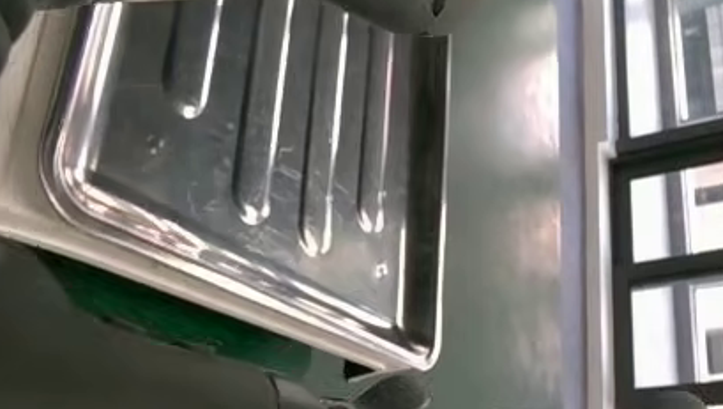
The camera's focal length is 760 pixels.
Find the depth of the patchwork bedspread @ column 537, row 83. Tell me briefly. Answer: I'd need a view that shows the patchwork bedspread, and this one doesn't.
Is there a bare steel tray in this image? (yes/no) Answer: yes
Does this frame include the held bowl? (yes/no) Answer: no
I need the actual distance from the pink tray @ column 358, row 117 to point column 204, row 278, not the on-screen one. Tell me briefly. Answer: I can't tell, because I don't see any pink tray.
